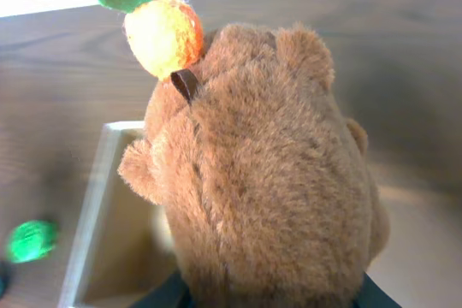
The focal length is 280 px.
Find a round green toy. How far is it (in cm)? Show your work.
Location: (32, 239)
Edges: (31, 221), (31, 260)
Size in pixels = 260 - 221 = 39 px
Actual size ≈ 5.2 cm
Depth = focal length × actual size / size in pixels = 280 × 5.2 / 39 = 37.3 cm
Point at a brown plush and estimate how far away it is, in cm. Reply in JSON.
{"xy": [247, 158], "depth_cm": 6.6}
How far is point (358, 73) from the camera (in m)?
0.366
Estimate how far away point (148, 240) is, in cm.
35.2
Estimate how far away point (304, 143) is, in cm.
6.7
